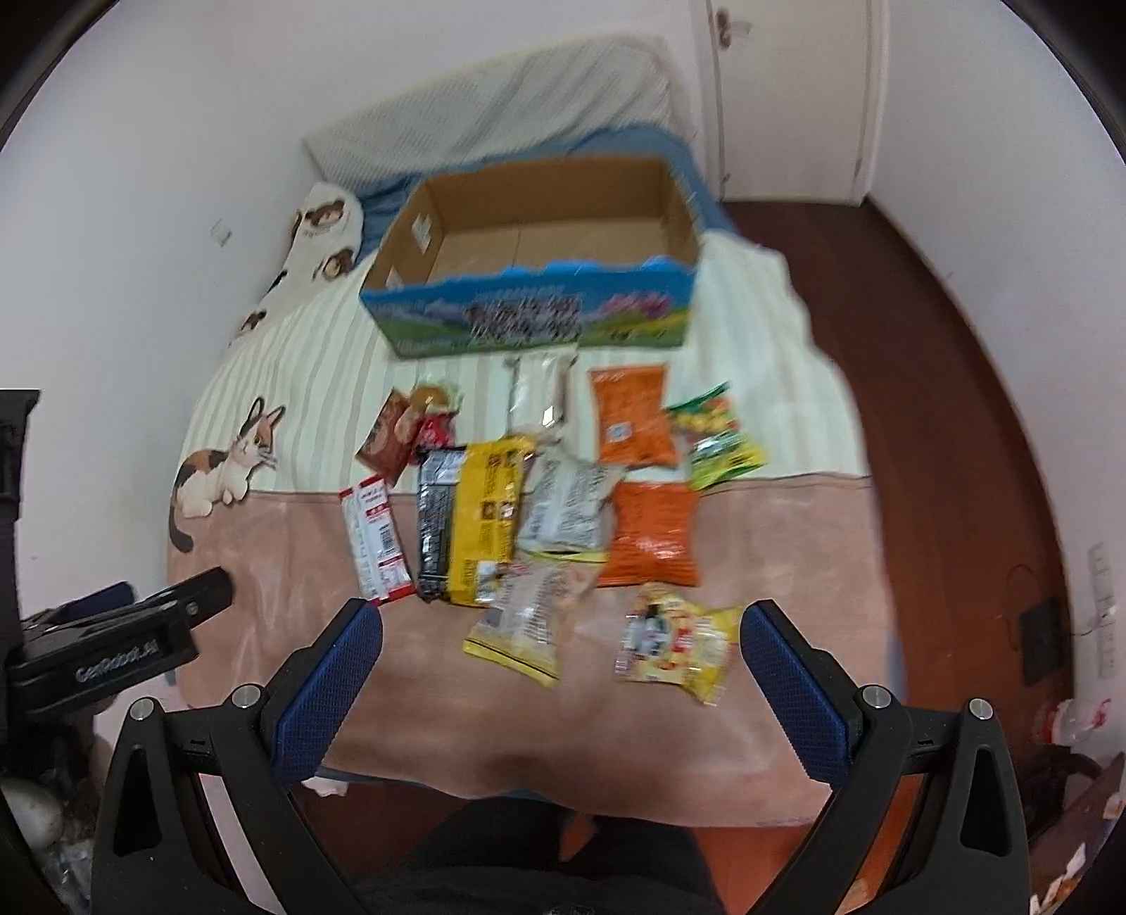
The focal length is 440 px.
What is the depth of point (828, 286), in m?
1.291
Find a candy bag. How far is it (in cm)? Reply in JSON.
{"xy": [721, 452], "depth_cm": 37.1}
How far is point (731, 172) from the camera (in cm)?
148.7
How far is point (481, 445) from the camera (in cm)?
41.6
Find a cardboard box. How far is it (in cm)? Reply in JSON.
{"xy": [514, 255], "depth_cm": 52.7}
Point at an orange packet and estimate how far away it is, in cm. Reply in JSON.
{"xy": [635, 436], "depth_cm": 39.7}
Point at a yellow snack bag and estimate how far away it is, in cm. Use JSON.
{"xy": [483, 468], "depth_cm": 40.1}
